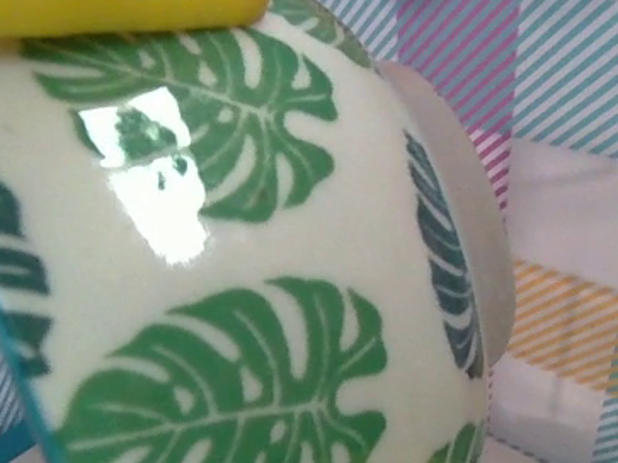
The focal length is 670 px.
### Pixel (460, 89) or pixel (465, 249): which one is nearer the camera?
pixel (465, 249)

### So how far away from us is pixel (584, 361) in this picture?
45.2 cm

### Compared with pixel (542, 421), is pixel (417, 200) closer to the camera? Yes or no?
yes

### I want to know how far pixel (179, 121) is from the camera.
5.3 cm

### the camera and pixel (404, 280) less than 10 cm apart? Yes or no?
yes

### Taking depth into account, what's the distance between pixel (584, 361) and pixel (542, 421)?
7.6 cm

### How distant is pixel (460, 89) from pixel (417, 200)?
38.6 cm

